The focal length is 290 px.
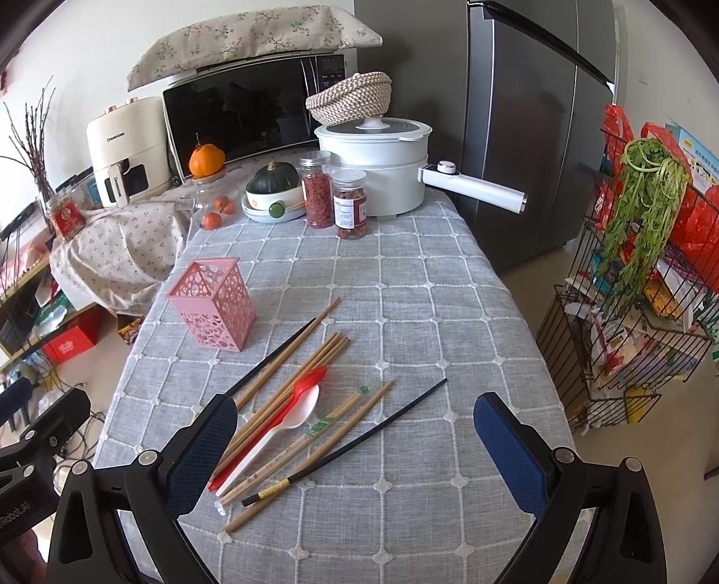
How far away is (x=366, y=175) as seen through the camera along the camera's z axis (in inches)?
19.17

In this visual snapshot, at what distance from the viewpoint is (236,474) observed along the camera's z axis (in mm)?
218

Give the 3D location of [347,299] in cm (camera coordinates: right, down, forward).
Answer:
(-1.7, 1.0, 40.8)

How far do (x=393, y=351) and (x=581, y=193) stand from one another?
1.104 meters

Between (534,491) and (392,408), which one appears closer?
(534,491)

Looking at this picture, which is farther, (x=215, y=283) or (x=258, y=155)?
(x=258, y=155)

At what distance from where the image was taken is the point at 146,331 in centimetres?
37.1

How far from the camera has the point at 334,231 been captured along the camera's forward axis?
1.788 feet

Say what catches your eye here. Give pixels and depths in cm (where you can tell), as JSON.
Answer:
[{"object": "pink perforated utensil holder", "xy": [213, 303], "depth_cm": 28.3}, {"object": "white spoon", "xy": [285, 422], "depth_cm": 26.2}, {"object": "wire rack", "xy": [649, 291]}, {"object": "red spoon", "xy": [304, 390], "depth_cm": 28.1}]

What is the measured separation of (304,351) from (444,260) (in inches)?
10.73

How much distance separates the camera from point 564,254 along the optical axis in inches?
39.81

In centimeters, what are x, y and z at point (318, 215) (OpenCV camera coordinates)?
(-7.8, -14.7, 53.7)

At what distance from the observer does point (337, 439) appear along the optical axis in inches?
9.94

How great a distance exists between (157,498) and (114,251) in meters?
0.802

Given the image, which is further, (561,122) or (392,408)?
(561,122)

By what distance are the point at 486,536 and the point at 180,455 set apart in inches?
10.16

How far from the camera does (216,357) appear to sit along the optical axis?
1.103 feet

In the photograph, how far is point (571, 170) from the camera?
2.377 feet
